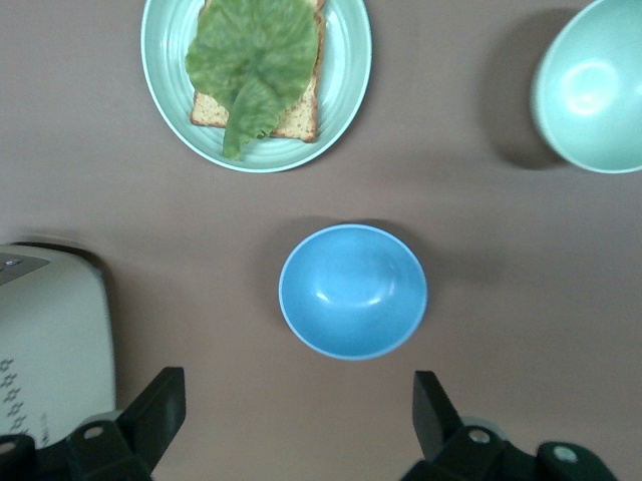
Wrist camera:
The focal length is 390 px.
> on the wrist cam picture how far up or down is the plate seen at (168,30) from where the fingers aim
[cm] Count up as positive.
+23.6
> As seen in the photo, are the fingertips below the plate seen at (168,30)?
yes
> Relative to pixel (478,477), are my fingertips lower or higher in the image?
higher
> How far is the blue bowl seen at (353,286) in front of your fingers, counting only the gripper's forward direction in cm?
24.5
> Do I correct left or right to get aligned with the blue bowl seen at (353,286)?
right
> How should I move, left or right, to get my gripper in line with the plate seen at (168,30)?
left
